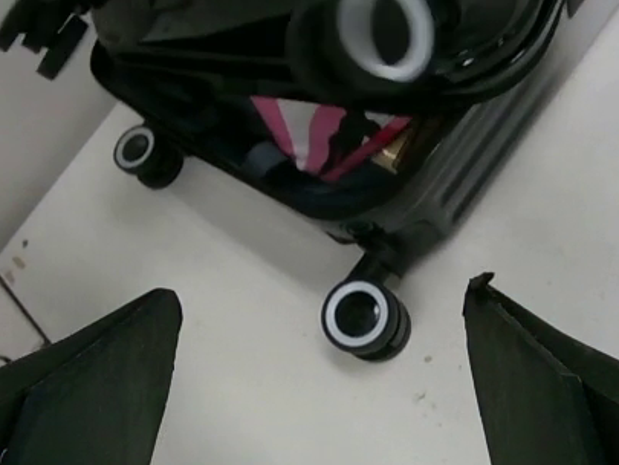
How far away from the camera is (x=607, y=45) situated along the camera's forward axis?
1.515 feet

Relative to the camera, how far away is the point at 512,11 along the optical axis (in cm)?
32.7

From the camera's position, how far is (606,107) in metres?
0.441

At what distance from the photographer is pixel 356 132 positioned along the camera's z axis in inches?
17.29

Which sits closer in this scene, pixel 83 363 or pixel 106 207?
pixel 83 363

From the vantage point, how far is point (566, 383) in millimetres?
83

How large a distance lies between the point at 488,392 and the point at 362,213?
25.7 centimetres

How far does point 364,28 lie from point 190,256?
0.365 metres

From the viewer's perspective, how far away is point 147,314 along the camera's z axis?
128mm

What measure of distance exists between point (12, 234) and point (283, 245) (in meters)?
0.431

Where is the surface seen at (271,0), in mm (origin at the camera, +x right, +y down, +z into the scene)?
(-23, -139, 361)

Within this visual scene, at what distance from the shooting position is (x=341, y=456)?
43.3 centimetres

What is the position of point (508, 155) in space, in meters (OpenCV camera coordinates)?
(0.156, -0.061, 0.465)

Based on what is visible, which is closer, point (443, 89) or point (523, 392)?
point (523, 392)

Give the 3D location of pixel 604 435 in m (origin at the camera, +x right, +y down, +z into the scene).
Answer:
(0.035, 0.024, 0.070)

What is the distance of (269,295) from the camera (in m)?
0.524

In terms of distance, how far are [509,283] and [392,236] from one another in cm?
9.0

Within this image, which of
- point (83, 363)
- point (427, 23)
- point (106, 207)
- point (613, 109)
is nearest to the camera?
point (83, 363)

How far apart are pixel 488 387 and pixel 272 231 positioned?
432 mm

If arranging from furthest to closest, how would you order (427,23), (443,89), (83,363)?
(443,89) → (427,23) → (83,363)

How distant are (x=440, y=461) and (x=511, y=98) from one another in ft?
0.827

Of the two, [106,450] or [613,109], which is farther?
[613,109]

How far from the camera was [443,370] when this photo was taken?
0.421m
